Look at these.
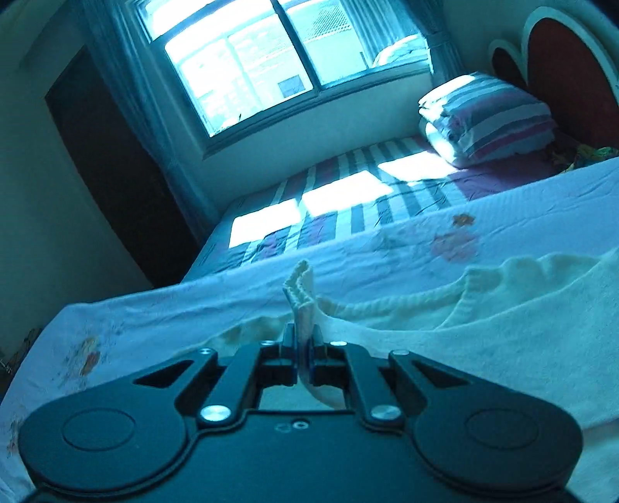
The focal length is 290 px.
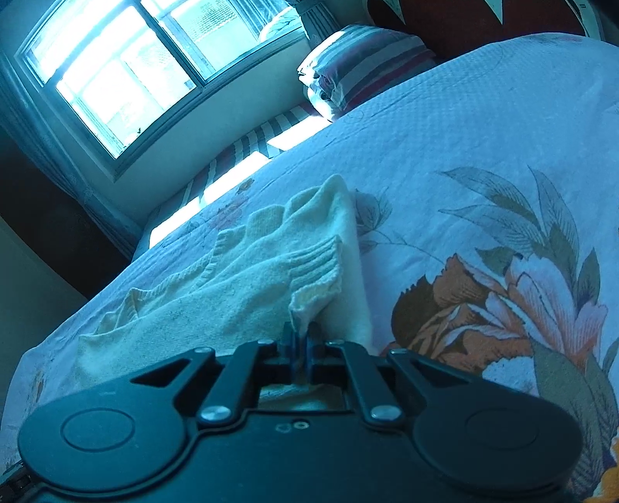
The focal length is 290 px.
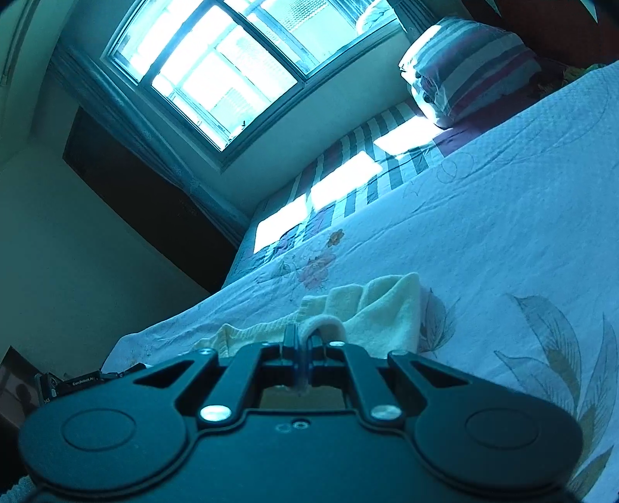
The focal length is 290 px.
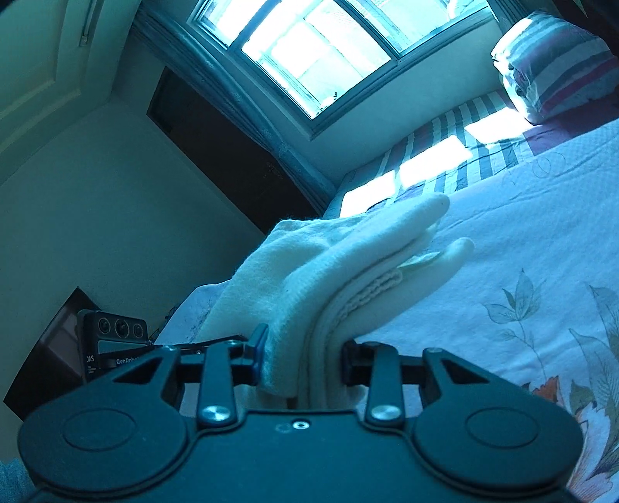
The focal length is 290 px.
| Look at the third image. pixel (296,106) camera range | 159 cm |
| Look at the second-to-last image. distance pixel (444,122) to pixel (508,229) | 94 cm |
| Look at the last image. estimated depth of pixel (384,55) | 141 cm |
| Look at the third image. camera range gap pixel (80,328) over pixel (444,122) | 97 cm |
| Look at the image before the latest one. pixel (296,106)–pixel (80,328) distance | 238 cm |
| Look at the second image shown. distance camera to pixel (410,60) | 83 cm |
